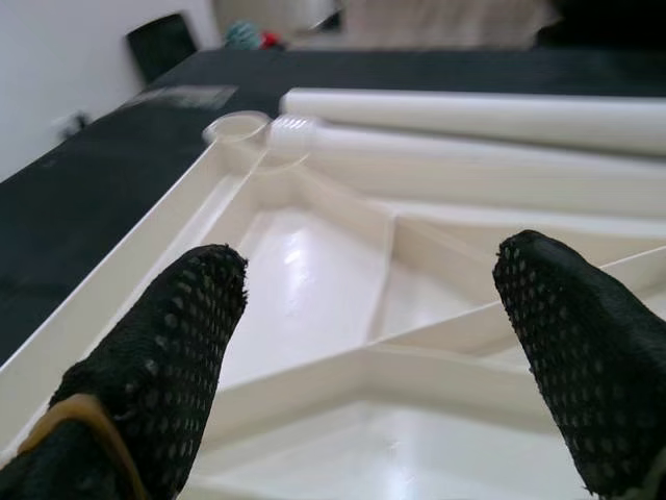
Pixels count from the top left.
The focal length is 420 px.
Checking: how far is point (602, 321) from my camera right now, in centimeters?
7 cm.
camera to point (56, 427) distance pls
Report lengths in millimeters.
54 mm.
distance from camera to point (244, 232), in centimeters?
32 cm.
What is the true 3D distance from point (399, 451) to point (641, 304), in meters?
0.14 m.
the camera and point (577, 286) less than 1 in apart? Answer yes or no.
No.
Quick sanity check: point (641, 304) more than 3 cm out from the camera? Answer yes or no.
Yes.
